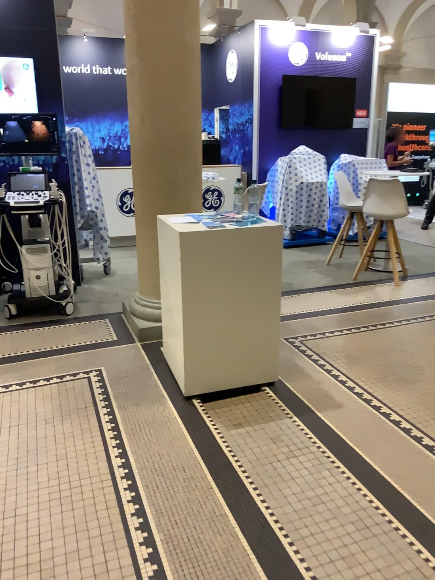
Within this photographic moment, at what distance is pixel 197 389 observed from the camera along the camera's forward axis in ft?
9.16

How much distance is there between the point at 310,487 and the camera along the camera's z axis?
2.08m

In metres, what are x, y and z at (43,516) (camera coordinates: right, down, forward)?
(-0.69, 0.93, 1.92)

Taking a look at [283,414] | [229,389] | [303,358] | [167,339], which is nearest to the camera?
[283,414]

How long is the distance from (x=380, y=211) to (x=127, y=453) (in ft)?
11.9

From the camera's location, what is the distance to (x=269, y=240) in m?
2.68

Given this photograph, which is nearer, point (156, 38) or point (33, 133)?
point (156, 38)

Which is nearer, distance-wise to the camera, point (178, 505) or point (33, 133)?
point (178, 505)

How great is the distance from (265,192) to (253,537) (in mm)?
2020

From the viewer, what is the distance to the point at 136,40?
10.3ft

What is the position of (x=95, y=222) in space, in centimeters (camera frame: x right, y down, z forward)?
(-125, -64, 498)

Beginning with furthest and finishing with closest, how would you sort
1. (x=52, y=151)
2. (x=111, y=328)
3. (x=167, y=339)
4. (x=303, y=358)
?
(x=52, y=151) → (x=111, y=328) → (x=303, y=358) → (x=167, y=339)

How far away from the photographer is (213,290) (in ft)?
8.72

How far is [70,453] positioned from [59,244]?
2.25 m

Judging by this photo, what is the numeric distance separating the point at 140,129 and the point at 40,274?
173cm

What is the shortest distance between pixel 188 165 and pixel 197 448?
6.77ft

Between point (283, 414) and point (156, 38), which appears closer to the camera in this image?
point (283, 414)

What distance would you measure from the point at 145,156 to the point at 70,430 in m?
1.91

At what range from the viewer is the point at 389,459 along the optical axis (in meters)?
2.24

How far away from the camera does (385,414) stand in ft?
8.56

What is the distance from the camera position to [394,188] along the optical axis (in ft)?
15.8

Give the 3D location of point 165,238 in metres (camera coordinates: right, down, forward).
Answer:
(-0.30, -0.27, 2.87)

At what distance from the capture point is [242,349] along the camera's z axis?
2818 millimetres
